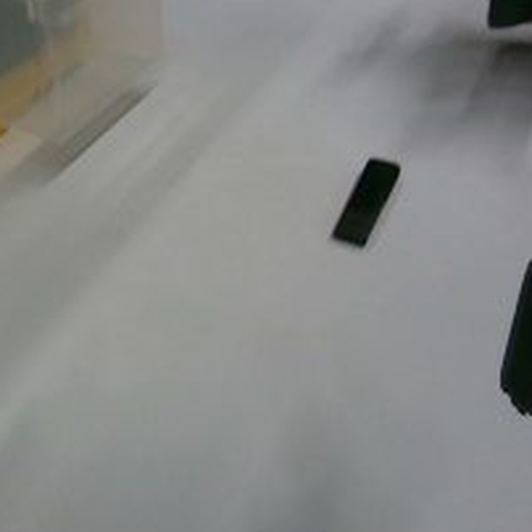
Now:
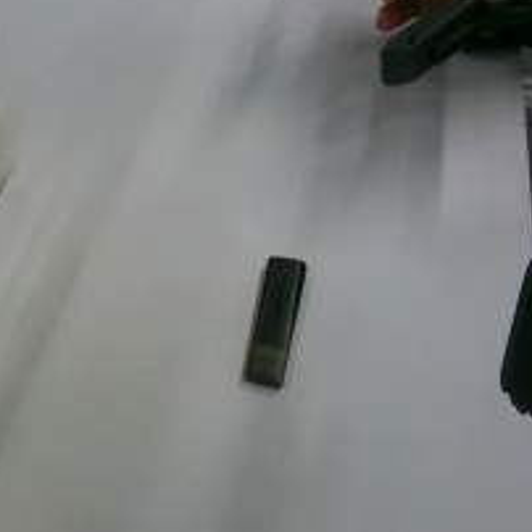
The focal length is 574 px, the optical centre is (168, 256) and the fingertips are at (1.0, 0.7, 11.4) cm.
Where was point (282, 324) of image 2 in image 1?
[375, 199]
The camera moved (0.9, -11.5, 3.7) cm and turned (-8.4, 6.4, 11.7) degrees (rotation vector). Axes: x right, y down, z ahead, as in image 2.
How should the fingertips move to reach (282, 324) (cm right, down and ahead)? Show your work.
In image 1: (375, 199)
Lens distortion: small
With the camera's turn undone = (375, 199) rotated by (8.4, -6.4, -11.7) degrees = (286, 81)
Disparity in y = 81 - 324 = -243 px
Pixels from centre = 81 - 256 = -175 px
Depth = (focal length · move down - pixels from centre · move ahead) / disparity = (574 · (-11.5) - (-175) · 3.7) / (-243) = (-6601 - (-647.5)) / (-243) = -5953.5 / (-243) = 24.5 cm
Right of the camera = (x - centre x) · depth / focal length = (282 - 168) · 24.5 / 574 = 4.9 cm
Down from the camera = (y - centre y) · depth / focal length = (324 - 256) · 24.5 / 574 = 2.9 cm
From the fingertips = (right, down, depth) - fingertips = (4.9, 2.9, 24.5) - (1.0, 0.7, 11.4) = (3.9, 2.2, 13.1) cm
If I closed now, would that point be between the fingertips? no
